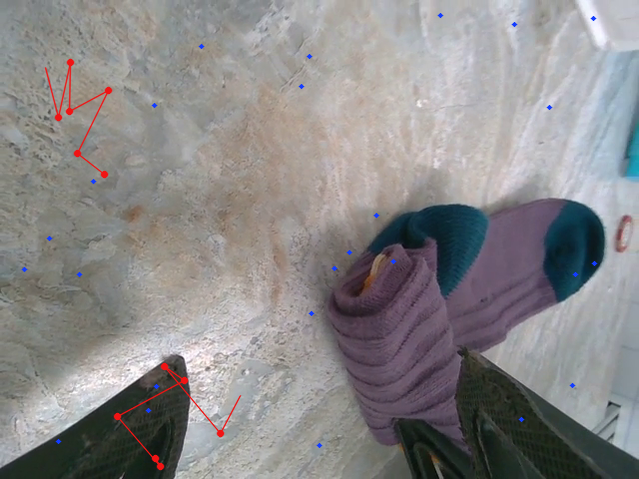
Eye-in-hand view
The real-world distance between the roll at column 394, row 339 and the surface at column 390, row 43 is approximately 4 in.
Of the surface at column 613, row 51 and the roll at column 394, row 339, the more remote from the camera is the surface at column 613, row 51.
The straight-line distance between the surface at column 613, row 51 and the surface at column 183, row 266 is 14 in.
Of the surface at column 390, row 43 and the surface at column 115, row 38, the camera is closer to the surface at column 115, row 38.
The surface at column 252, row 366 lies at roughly 5 in from the camera.
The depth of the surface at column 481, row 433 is 3 in.
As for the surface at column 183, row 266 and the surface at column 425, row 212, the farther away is the surface at column 425, row 212.
